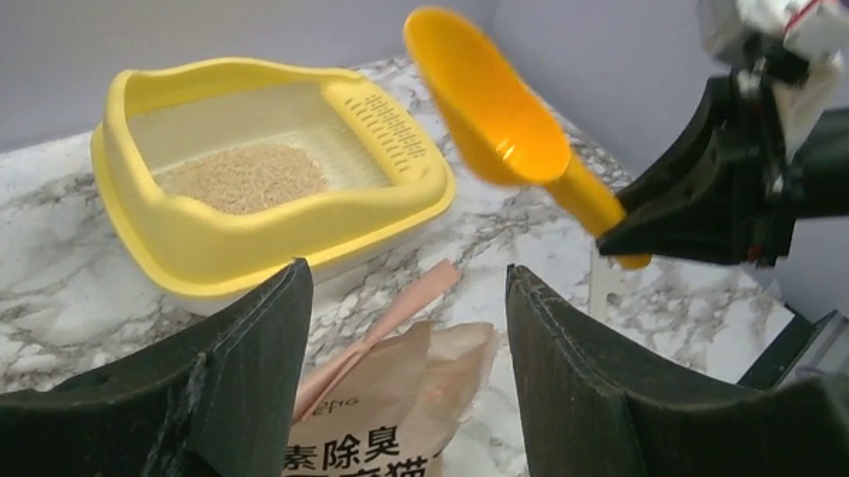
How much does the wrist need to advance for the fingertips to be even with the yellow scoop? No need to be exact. 141 mm.
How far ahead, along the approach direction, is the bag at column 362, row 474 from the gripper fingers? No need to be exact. 9 mm.
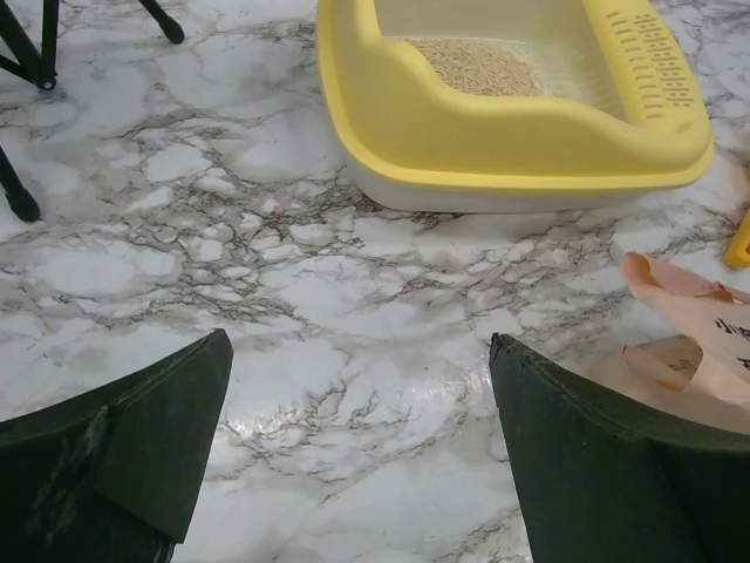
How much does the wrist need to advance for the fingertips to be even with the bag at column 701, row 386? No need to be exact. 27 mm.
